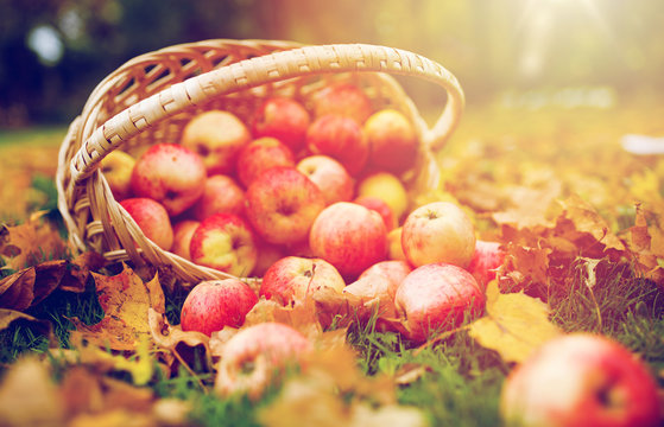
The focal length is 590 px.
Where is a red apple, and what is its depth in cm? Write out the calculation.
Position in the image: (259, 358)
Endpoints: (215, 384), (299, 332)
Size in pixels = √((299 − 215)² + (384 − 332)²) = 99 px
True size ≈ 6.6 cm
Distance from the camera = focal length × true size ÷ size in pixels = 590 × 6.6 ÷ 99 = 39.3 cm
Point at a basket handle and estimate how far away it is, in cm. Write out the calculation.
Position in the image: (263, 76)
Endpoints: (77, 151), (441, 65)
Size in pixels = √((441 − 77)² + (151 − 65)²) = 374 px
True size ≈ 31.4 cm
Distance from the camera = focal length × true size ÷ size in pixels = 590 × 31.4 ÷ 374 = 49.5 cm
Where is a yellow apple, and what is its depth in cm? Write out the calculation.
Position in the image: (216, 139)
Endpoints: (194, 118), (235, 159)
Size in pixels = √((235 − 194)² + (159 − 118)²) = 58 px
True size ≈ 6.9 cm
Distance from the camera = focal length × true size ÷ size in pixels = 590 × 6.9 ÷ 58 = 70.2 cm
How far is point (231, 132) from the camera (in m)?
0.697
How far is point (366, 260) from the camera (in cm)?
56.5
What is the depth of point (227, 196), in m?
0.650
